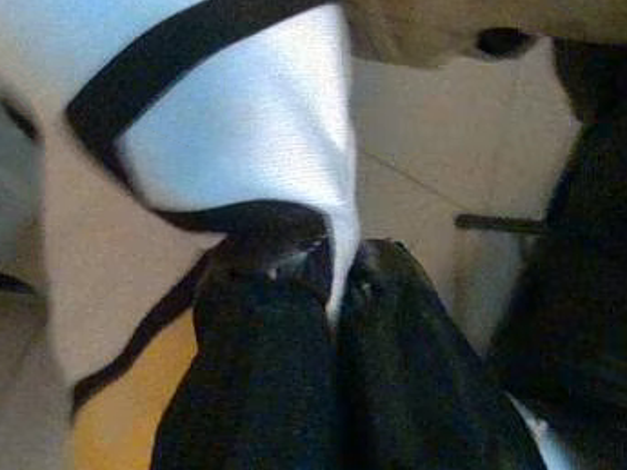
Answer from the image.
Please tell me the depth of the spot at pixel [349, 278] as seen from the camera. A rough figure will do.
9 centimeters
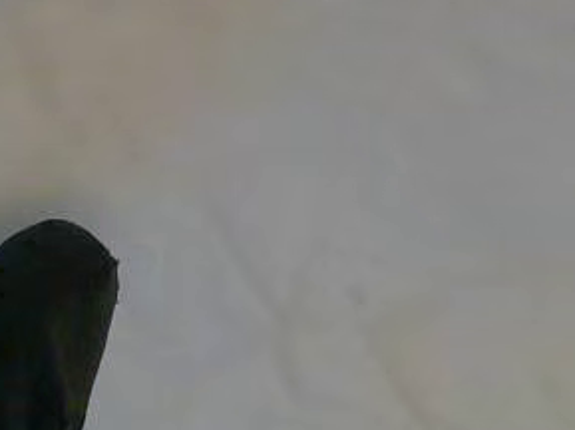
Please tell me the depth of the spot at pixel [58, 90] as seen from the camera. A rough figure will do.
43 centimeters
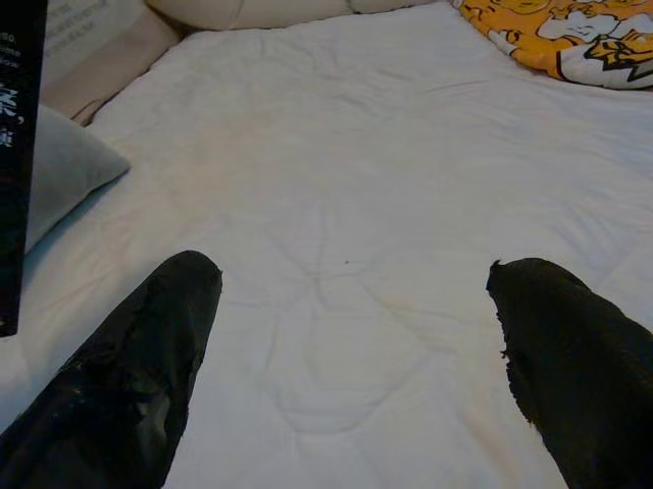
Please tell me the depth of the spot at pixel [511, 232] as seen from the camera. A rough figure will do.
37 centimeters
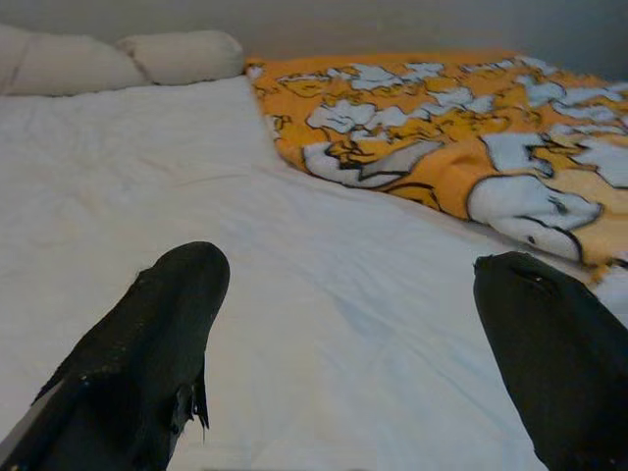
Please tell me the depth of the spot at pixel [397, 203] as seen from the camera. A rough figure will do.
51 centimeters
